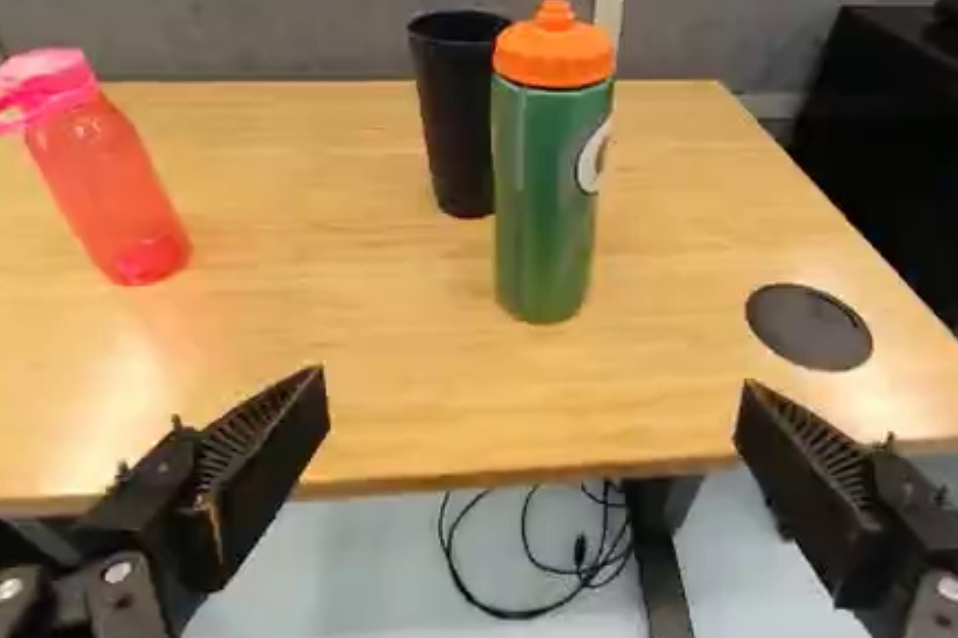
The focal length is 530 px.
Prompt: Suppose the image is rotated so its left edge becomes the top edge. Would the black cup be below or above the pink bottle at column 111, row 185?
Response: Below

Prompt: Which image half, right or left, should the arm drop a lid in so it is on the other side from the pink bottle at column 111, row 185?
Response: Right

